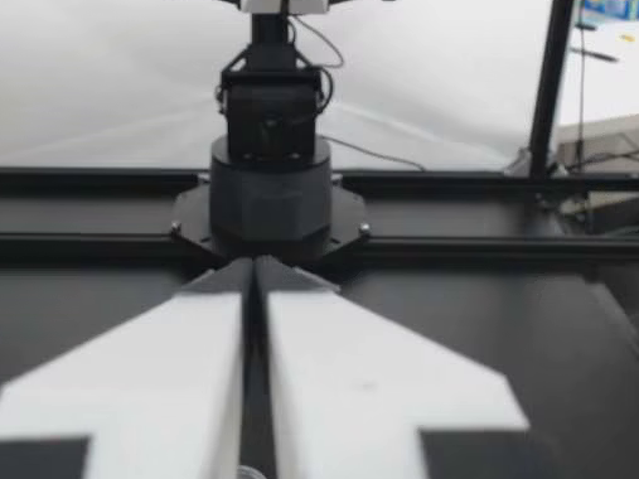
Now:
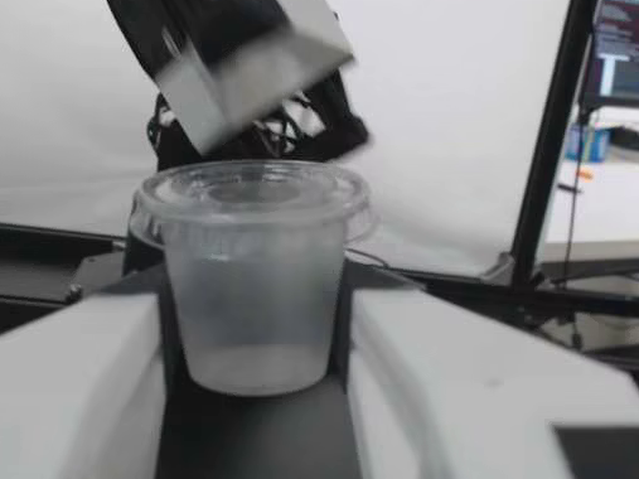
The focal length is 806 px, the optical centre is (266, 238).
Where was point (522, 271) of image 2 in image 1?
[539, 163]
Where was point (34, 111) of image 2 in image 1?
[120, 67]
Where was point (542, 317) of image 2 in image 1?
[559, 199]
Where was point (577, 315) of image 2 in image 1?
[591, 194]
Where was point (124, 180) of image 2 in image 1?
[200, 113]
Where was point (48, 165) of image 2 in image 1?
[137, 109]
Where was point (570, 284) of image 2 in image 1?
[584, 167]
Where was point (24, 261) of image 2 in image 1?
[132, 199]
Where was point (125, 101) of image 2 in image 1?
[193, 48]
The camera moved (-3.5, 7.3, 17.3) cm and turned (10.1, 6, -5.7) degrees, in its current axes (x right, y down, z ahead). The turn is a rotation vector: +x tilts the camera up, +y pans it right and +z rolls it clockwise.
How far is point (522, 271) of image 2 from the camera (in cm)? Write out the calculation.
Same point in image 1: (539, 163)
Lens distortion: small
Without the rotation = (539, 163) rotated by (-10.1, -6, 5.7) degrees = (447, 328)
Parallax in x = 447 − 522 = -75 px
Pixels from centre = 447 − 266 = 181 px
Depth = (focal length × move right − pixels from centre × move ahead) ÷ parallax = (806 × (-3.5) − 181 × 17.3) ÷ (-75) = (-2821 − 3131.3) ÷ (-75) = -5952.3 ÷ (-75) = 79.4 cm
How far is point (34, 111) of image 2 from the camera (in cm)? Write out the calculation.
Same point in image 1: (120, 67)
Lens distortion: small
Without the rotation = (120, 67) rotated by (-10.1, -6, 5.7) degrees = (46, 191)
Parallax in y = 191 − 111 = 80 px
Pixels from centre = 191 − 238 = -47 px
Depth = (focal length × move down − pixels from centre × move ahead) ÷ parallax = (806 × 7.3 − (-47) × 17.3) ÷ 80 = (5883.8 − (-813.1)) ÷ 80 = 6696.9 ÷ 80 = 83.7 cm
